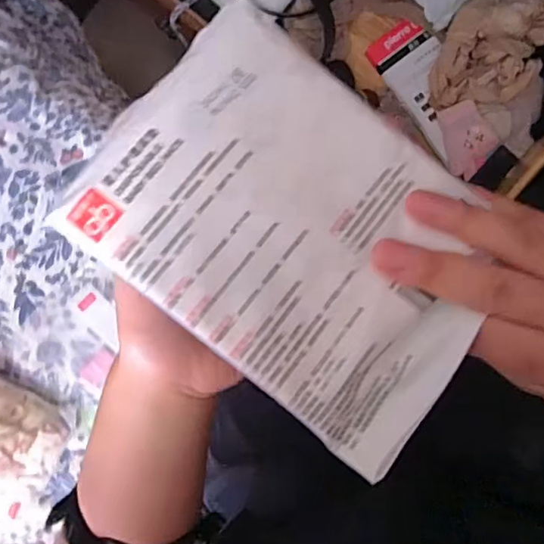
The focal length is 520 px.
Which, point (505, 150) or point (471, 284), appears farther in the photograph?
point (505, 150)

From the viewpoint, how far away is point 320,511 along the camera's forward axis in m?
0.42

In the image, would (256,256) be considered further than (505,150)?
No

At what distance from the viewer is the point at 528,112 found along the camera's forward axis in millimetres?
819

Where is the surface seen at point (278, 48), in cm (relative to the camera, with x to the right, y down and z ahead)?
(0.3, -9.6, 21.9)

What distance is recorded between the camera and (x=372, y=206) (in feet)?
0.72

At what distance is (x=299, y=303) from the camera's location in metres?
0.21

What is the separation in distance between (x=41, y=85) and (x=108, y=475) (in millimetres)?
467

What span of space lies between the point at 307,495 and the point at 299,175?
30.6 centimetres

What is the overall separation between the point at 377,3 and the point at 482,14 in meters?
0.18

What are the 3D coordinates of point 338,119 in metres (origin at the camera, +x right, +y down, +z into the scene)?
(0.029, -0.066, 0.219)

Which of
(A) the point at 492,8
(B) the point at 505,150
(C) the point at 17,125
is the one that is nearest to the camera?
(C) the point at 17,125

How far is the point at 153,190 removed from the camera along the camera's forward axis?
21.3cm

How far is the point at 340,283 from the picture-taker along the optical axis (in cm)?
21.6

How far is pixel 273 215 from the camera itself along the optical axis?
0.21 meters

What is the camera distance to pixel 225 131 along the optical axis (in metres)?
0.21

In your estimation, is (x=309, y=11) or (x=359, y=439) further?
(x=309, y=11)

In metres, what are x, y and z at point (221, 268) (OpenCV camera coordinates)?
(-0.019, -0.002, 0.212)

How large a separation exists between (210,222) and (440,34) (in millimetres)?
774

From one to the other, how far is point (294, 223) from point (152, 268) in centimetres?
5.9

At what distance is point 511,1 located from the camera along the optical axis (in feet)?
2.42

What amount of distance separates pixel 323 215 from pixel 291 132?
0.04m

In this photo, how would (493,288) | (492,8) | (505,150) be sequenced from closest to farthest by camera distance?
(493,288) < (492,8) < (505,150)
